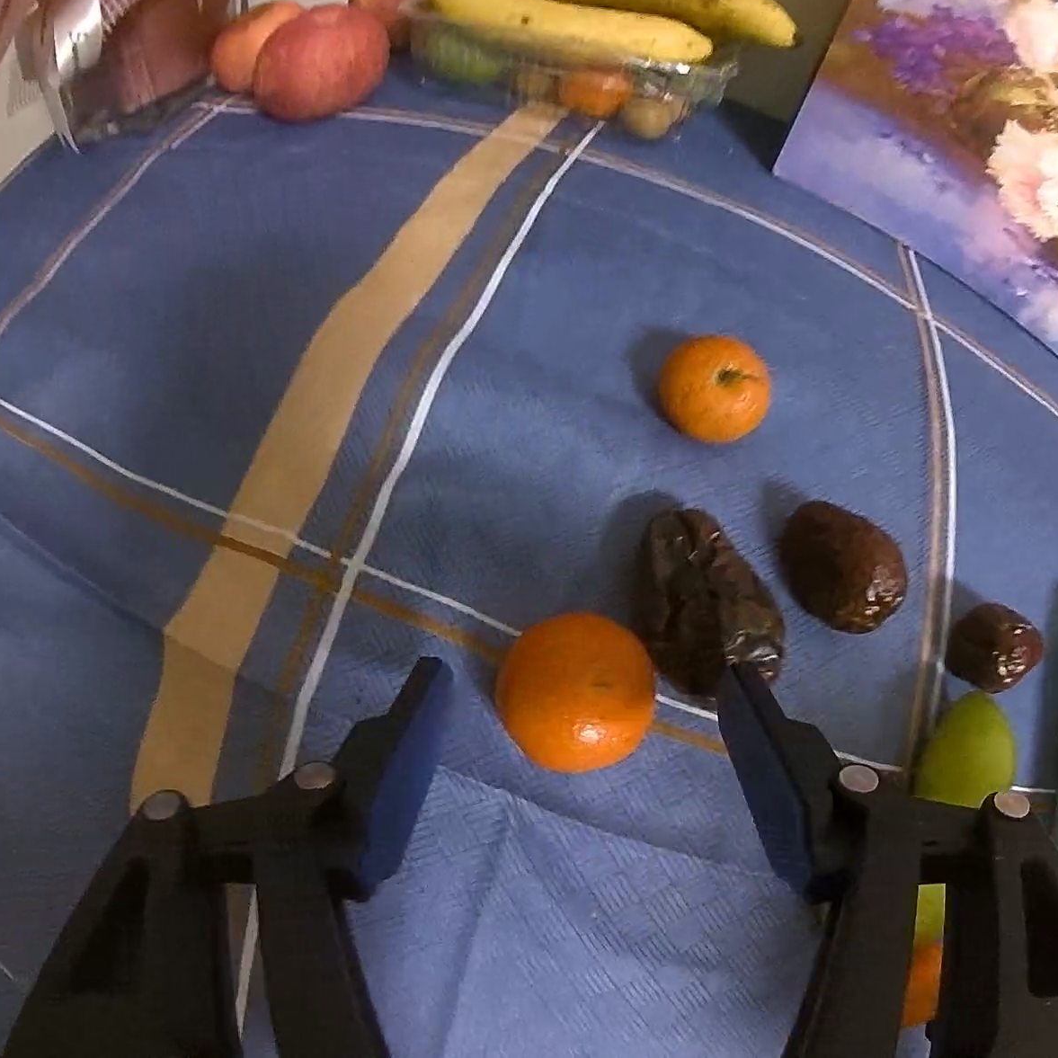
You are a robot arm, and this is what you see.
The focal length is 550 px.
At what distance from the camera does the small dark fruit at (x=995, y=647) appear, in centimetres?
Roughly 14.8 centimetres.
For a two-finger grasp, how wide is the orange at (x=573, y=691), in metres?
Roughly 0.038 metres.
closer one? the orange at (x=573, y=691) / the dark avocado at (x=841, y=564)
The orange.
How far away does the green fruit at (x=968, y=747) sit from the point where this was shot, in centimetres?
Roughly 12.9 centimetres.
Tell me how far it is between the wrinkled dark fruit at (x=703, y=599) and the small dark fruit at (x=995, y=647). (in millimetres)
Roughly 118 millimetres.
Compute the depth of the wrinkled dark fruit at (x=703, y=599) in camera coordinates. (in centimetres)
Roughly 13.4 centimetres.
